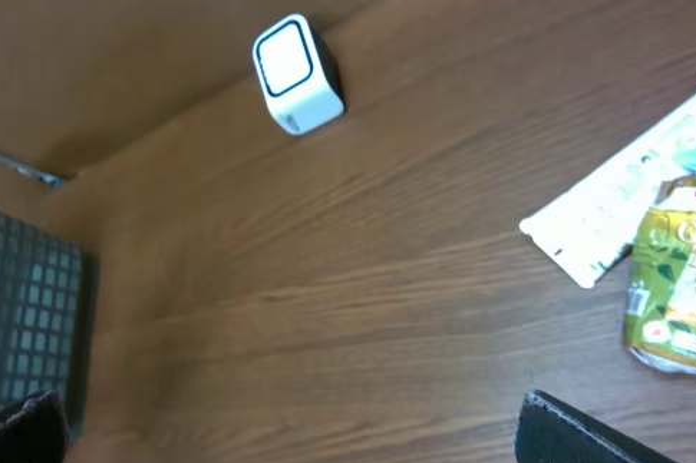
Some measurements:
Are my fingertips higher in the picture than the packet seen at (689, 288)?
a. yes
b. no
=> b
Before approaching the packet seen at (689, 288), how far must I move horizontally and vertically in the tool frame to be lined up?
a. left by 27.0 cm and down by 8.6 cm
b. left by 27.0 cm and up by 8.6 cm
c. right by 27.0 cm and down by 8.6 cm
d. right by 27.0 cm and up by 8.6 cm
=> c
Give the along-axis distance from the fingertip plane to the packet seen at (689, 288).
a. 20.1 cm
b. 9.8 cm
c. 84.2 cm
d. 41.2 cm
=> a
